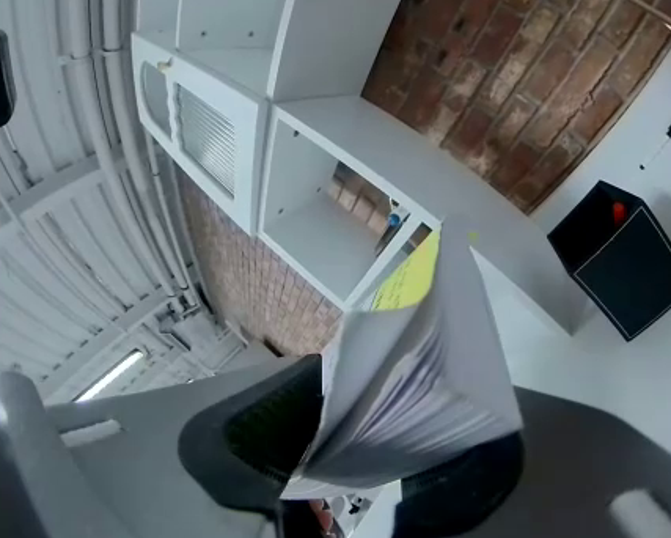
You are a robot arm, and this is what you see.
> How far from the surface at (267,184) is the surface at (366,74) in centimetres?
28.8
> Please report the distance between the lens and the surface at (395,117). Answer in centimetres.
41.0
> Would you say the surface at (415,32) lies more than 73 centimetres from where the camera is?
no
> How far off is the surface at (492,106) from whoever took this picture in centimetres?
29.8
